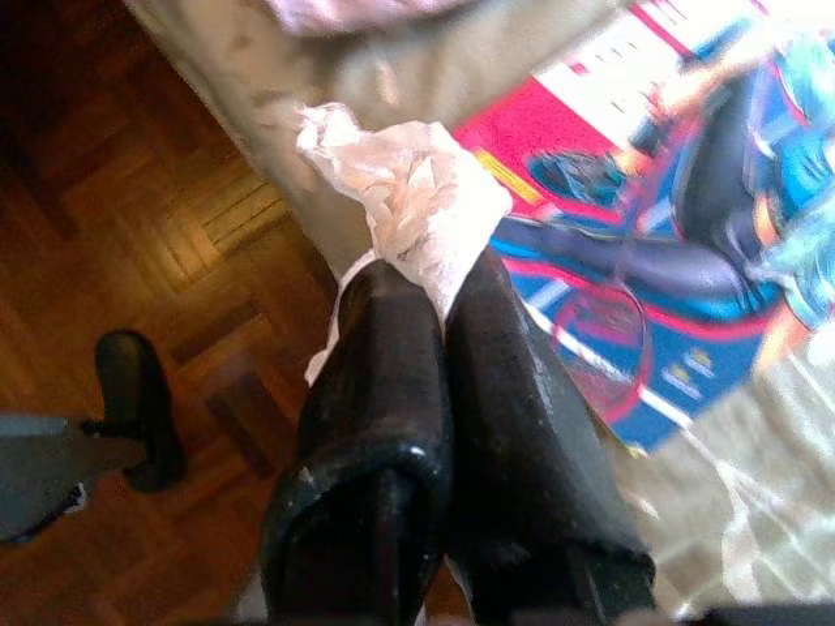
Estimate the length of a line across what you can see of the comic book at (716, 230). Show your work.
Actual size ≈ 14.8 cm
Edges: (582, 43), (797, 343)
Apparent size = √((797 - 582)² + (343 - 43)²) = 369 px
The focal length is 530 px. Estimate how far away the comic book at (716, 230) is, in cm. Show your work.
Distance from the camera = focal length · actual size / apparent size = 530 · 14.8 / 369 = 21.3 cm
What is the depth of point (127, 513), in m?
0.671
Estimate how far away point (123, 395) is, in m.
0.634
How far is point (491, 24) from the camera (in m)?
0.206
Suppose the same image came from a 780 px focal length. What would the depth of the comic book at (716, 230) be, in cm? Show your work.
Distance from the camera = focal length · actual size / apparent size = 780 · 14.8 / 369 = 31.3 cm
